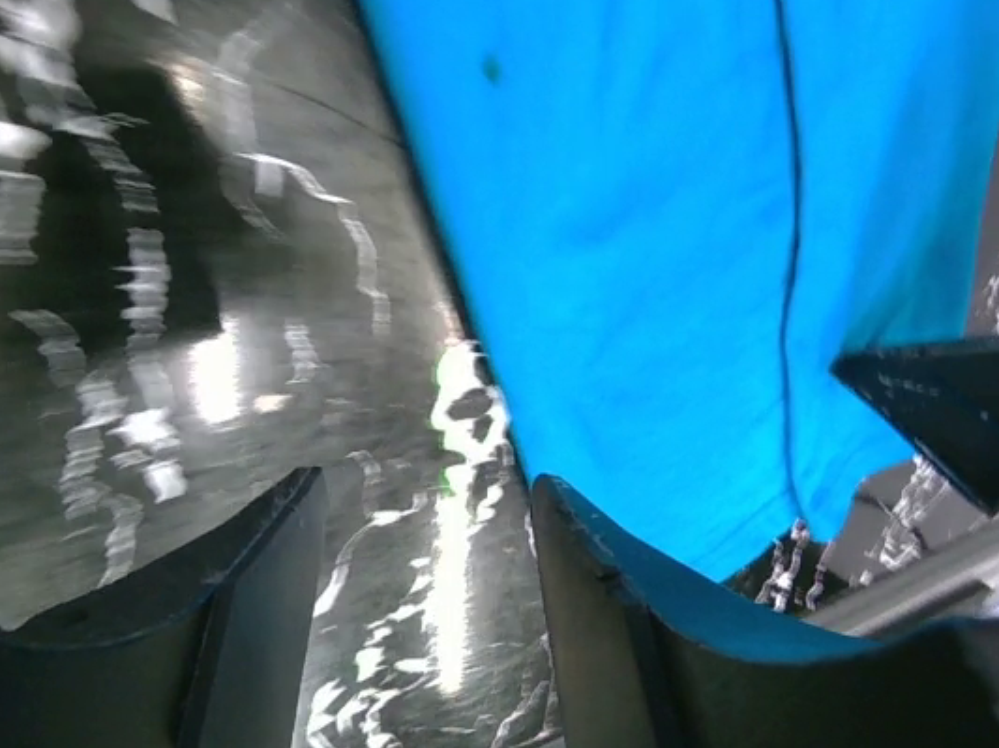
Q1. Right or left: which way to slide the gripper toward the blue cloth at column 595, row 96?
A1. Right

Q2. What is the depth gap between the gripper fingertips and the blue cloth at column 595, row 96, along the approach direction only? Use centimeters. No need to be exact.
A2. 10 cm

